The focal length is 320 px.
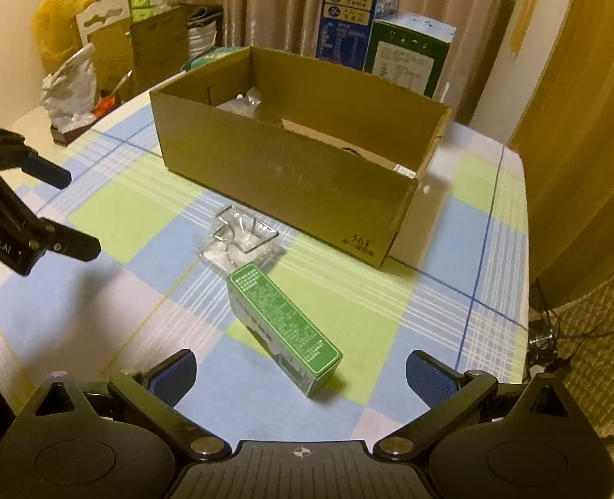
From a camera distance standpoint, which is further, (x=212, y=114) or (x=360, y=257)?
(x=360, y=257)

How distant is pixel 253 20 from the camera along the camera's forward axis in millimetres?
1344

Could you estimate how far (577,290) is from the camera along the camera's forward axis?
70.7cm

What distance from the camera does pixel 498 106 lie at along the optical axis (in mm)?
782

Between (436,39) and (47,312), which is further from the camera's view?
(436,39)

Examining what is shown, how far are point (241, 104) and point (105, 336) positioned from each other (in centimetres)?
31.6

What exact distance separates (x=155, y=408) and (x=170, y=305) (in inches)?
10.26

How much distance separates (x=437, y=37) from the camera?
39.4 cm

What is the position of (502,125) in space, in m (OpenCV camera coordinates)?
(0.506, -0.331, 0.684)

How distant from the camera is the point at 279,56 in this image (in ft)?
1.437

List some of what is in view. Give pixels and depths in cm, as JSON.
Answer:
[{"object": "open cardboard box", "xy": [297, 167], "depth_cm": 30.9}, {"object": "green medicine box", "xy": [284, 317], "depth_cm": 24.7}, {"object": "green-and-white carton", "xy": [410, 57], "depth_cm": 42.5}, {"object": "blue carton", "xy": [347, 19], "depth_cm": 42.7}]

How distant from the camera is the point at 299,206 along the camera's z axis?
0.350 m

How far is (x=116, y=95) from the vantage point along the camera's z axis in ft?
3.307

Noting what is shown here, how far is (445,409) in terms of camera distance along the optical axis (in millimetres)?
66

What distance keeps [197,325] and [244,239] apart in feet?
0.346

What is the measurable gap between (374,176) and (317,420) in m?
0.216

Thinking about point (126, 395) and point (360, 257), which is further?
point (360, 257)

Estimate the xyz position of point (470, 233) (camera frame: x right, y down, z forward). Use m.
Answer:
(0.226, -0.025, 0.408)
